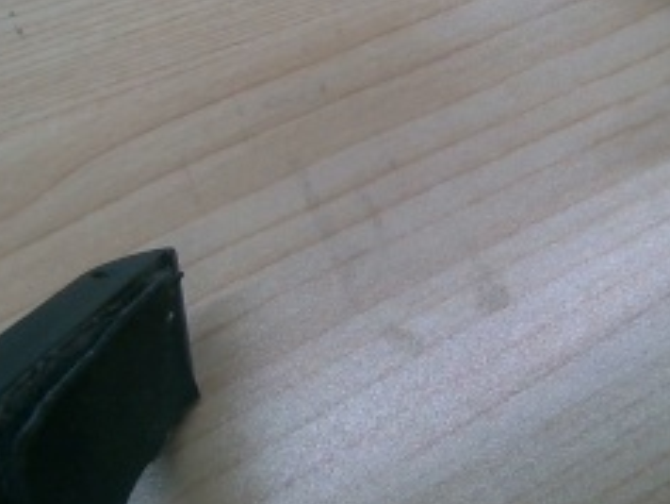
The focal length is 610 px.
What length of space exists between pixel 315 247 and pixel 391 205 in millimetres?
16

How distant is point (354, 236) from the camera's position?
0.11 metres

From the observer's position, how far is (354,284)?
0.343 feet

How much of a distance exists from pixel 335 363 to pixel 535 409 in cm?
3.2

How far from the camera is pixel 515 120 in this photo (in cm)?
11.4

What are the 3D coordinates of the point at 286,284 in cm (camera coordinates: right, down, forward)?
(-0.8, 0.5, 10.6)

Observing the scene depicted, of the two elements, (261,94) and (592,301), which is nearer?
(592,301)

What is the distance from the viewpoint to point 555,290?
3.90 inches

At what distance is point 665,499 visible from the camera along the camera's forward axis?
8.4cm

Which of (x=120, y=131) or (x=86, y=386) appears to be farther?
(x=120, y=131)

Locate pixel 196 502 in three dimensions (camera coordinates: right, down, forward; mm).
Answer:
(-20, 37, 94)

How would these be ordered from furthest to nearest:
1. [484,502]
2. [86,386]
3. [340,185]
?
[340,185] → [484,502] → [86,386]

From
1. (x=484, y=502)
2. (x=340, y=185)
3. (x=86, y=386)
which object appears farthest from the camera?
(x=340, y=185)

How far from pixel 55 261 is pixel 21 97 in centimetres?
3.9

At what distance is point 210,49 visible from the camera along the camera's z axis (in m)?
0.13

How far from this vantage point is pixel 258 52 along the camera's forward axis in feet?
0.42

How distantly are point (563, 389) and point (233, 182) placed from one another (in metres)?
0.07

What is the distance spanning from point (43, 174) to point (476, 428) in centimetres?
9.1

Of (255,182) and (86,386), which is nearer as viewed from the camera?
(86,386)

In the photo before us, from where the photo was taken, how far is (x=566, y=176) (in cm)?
10.8

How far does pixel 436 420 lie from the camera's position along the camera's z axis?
9.3cm

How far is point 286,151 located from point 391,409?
0.05m

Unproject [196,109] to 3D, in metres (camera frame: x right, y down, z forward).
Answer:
(-0.027, -0.028, 0.124)
